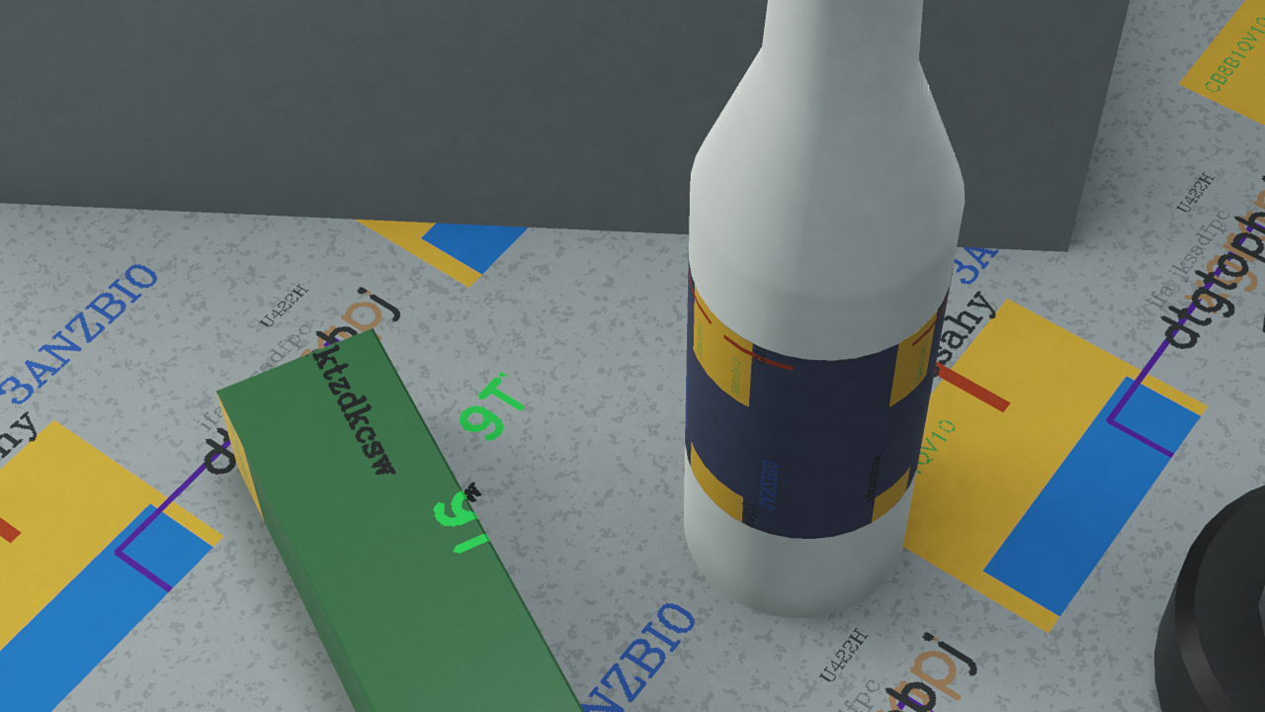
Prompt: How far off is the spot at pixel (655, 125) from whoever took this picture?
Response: 60.0 centimetres.

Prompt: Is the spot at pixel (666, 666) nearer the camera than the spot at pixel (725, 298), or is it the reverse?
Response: The spot at pixel (725, 298).

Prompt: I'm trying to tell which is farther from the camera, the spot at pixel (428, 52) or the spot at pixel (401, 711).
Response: The spot at pixel (428, 52).

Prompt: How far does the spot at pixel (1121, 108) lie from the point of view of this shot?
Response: 66.6 centimetres.

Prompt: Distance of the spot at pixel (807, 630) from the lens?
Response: 55.9 centimetres.

